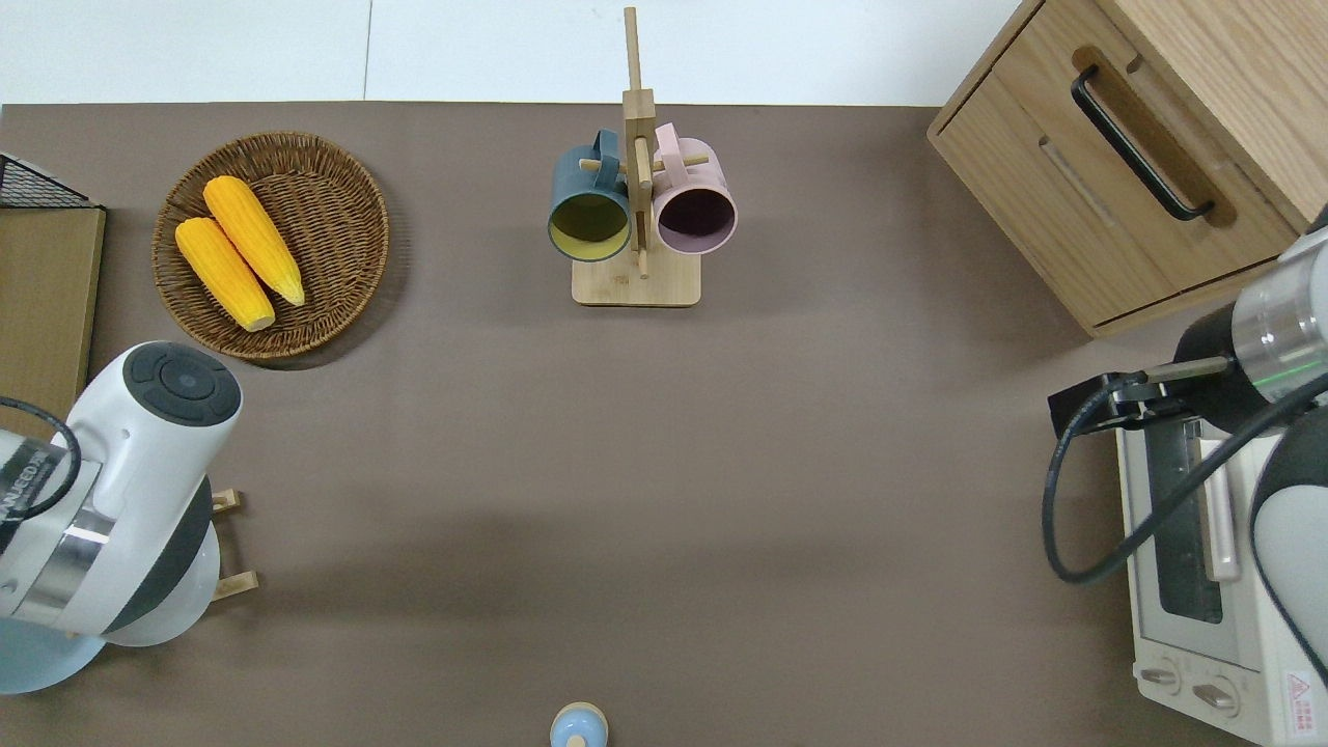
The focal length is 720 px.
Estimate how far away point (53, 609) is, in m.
0.41
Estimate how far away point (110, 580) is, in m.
0.42
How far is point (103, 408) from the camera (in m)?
0.45
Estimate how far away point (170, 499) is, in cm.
44.6
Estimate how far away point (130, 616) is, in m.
0.43
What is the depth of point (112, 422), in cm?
44.3
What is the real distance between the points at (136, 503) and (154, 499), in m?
0.009
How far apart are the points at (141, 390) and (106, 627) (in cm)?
14.1
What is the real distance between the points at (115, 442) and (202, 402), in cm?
5.1
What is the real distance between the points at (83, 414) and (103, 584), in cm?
11.7
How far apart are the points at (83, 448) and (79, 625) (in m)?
0.11
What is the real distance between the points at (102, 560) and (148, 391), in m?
0.10
